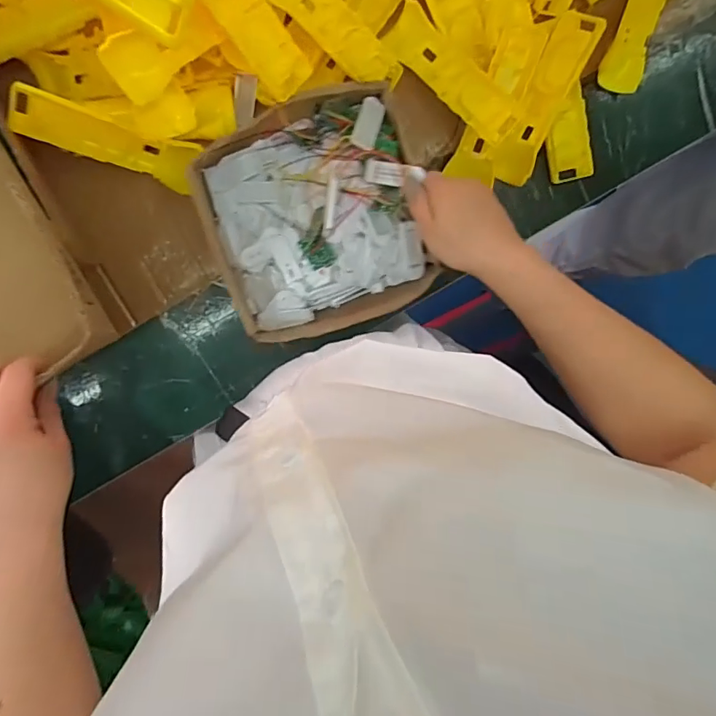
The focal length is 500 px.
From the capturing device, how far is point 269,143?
1.545 ft

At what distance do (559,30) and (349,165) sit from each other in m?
0.25

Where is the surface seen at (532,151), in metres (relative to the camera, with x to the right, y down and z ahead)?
(0.176, -0.210, 0.497)

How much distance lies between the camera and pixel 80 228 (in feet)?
1.58

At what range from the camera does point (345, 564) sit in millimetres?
199

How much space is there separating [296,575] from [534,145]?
470 millimetres

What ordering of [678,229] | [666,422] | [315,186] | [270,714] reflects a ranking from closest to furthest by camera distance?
[270,714], [666,422], [315,186], [678,229]

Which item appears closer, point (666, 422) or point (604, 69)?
point (666, 422)

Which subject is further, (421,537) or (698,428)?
(698,428)

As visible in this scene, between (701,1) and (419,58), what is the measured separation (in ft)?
1.08

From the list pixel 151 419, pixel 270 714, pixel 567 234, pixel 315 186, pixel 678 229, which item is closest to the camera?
pixel 270 714

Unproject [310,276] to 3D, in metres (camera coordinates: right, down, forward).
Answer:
(-0.048, -0.082, 0.488)

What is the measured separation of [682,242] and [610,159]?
1.145 ft

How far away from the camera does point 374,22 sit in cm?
47.7

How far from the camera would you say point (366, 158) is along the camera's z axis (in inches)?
17.84

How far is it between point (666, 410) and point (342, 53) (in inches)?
15.73

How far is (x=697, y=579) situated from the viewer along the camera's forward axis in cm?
17.0

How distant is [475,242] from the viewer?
392 millimetres

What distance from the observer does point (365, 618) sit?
0.18 m

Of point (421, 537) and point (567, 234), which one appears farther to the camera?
point (567, 234)

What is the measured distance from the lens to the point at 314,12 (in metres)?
0.42

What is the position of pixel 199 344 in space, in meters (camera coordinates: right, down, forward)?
(-0.168, -0.016, 0.526)

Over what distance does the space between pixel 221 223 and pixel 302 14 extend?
0.20 m
